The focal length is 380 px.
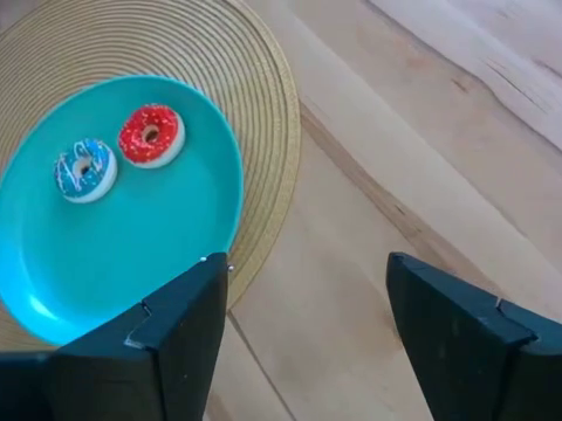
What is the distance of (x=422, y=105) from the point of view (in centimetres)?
26.0

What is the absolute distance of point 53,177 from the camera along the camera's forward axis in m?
0.294

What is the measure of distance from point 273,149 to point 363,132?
64mm

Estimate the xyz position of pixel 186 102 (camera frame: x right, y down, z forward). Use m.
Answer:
(-0.068, -0.078, 0.273)

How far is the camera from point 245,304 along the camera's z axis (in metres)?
0.246

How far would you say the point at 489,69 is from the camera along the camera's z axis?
0.841 feet

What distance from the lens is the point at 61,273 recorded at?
27.5 centimetres

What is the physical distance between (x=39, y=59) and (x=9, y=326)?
0.243 metres

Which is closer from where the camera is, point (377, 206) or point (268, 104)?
point (377, 206)

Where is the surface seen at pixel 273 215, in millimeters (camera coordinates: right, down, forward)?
(-5, 3, 257)

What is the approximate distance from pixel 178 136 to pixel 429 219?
0.580ft

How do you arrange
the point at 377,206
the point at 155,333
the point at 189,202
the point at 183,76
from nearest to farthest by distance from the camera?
the point at 155,333 → the point at 377,206 → the point at 189,202 → the point at 183,76

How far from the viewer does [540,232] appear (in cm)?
22.1

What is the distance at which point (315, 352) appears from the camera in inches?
9.01

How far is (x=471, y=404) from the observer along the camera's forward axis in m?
0.069

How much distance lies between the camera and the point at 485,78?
0.837 feet

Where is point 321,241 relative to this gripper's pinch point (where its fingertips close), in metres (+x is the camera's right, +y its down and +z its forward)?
(0.016, 0.001, 0.138)

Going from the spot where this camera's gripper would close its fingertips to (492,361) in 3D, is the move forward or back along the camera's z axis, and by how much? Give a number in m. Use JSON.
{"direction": "back", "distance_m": 0.046}

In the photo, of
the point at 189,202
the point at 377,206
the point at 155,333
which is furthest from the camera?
the point at 189,202

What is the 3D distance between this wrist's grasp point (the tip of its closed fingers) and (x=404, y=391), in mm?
145

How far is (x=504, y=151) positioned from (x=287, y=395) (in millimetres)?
201

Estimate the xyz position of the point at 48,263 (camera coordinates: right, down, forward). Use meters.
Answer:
(-0.171, 0.039, 0.278)

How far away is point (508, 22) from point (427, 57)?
59 mm

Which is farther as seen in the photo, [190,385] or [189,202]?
[189,202]

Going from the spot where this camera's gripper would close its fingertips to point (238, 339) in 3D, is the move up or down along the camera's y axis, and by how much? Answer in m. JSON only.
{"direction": "down", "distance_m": 0.063}

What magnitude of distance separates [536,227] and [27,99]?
1.356ft

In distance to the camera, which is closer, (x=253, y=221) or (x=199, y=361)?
(x=199, y=361)
